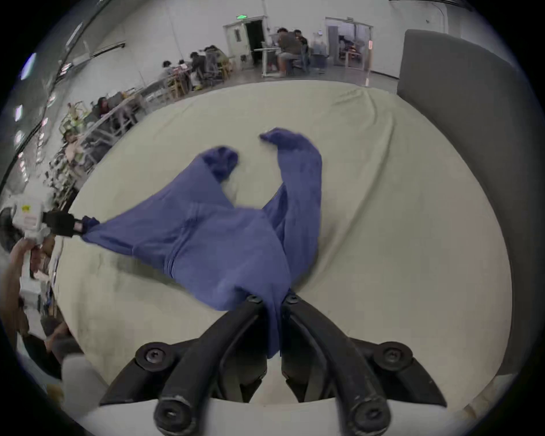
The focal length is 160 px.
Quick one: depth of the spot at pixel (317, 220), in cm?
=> 22.7 cm.
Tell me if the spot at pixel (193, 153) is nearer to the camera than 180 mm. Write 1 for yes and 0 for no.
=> 0
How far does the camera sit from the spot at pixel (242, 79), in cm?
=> 315.3 cm.
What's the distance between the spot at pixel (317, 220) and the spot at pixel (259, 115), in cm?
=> 42.6 cm.
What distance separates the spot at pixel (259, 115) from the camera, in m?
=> 0.464 m.
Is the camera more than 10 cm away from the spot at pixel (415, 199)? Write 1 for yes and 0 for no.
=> 1
